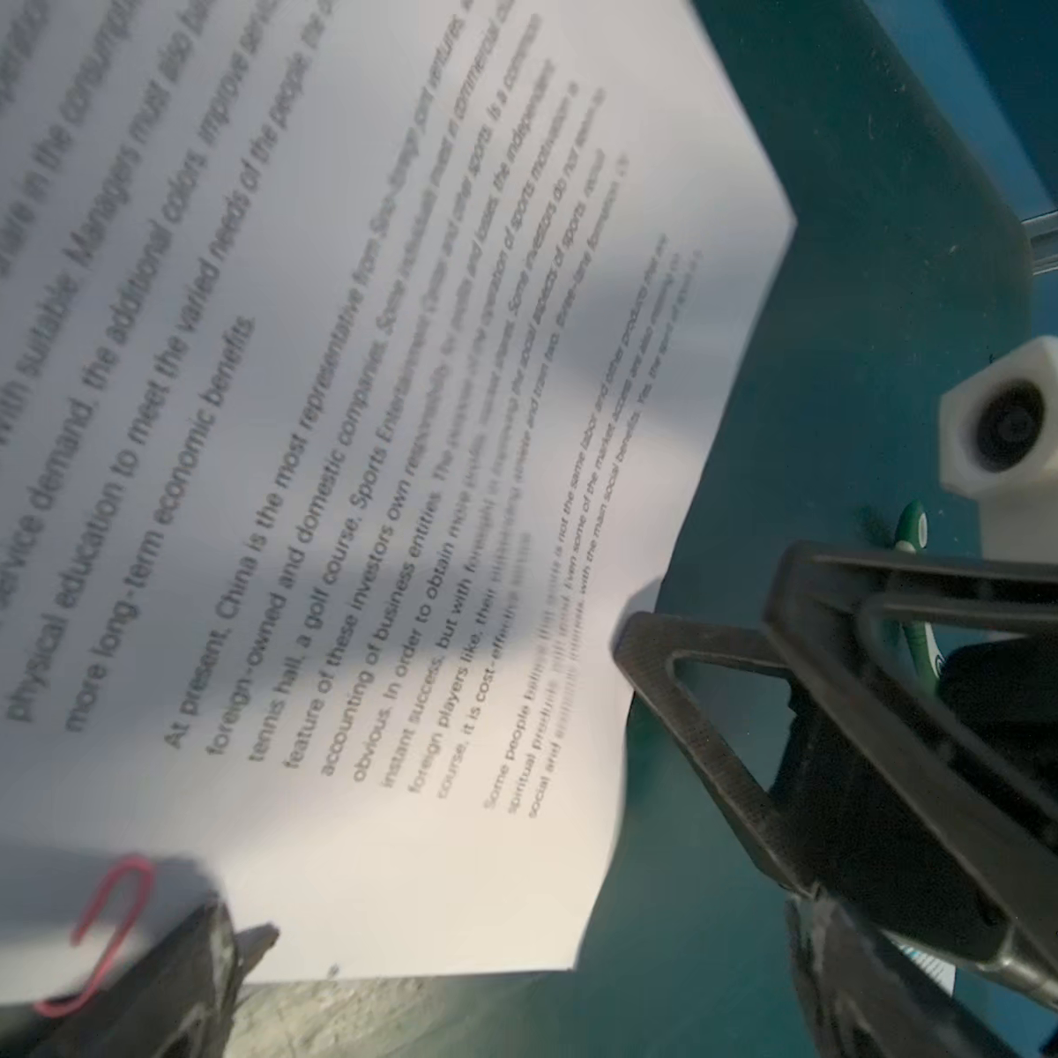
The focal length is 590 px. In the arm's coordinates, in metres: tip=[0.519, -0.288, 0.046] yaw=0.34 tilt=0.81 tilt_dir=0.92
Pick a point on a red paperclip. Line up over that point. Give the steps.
Red paperclip: at (134, 865)
Going straight down, the gripper lands at: (411, 834)
Error right in the picture: about -0.047 m
Error up in the picture: about 0.011 m (measured in the arm's xy plane; from this camera angle, the point appears below the landing spot)
Picture right, in the arm's axes = (cos(yaw), sin(yaw)) = (cos(0.34), sin(0.34)) = (0.943, 0.333)
Picture up, in the arm's axes = (-sin(yaw), cos(yaw)) = (-0.333, 0.943)
Move = error right * picture right + error up * picture up = -0.047 * (0.943, 0.333) + 0.011 * (-0.333, 0.943) = (-0.048, -0.005) m
Target = tip + move = (0.519, -0.288) + (-0.048, -0.005) = (0.471, -0.293) m
Distance to move = sqrt((-0.048)^2 + (-0.005)^2) = 0.048 m
Lined up before the move (within 0.02 m)? 0.048 >= 0.02, so no
